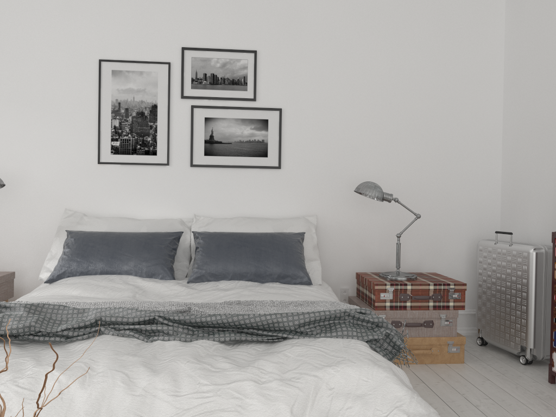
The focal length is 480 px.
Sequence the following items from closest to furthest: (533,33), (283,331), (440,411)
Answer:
(283,331) → (440,411) → (533,33)

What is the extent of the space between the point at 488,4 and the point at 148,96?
115 inches

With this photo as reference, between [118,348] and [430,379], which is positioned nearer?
[118,348]

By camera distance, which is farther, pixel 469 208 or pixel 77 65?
pixel 469 208

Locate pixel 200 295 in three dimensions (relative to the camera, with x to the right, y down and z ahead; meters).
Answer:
(-0.46, 0.51, 2.82)

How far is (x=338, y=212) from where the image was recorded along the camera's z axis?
155 inches

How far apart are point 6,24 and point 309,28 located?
7.68 feet

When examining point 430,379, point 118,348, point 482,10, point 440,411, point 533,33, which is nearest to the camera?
point 118,348

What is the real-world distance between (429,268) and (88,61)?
3205 millimetres

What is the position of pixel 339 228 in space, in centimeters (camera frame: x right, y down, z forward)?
(50, 16, 394)

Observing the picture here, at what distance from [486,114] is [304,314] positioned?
2893 millimetres

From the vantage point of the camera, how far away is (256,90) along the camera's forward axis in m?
3.85

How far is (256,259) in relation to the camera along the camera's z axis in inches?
126

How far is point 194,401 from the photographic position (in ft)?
5.07

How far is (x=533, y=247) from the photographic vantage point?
326 cm

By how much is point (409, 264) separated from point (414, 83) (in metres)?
1.50

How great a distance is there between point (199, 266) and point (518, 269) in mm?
2200

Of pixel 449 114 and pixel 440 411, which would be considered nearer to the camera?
pixel 440 411

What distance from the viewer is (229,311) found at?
2297 mm

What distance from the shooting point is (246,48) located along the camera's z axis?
3.85 m

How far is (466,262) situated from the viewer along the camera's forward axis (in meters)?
4.05

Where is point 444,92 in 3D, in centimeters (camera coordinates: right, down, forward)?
(139, -97, 401)

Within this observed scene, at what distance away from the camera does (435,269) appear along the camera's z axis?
403 cm
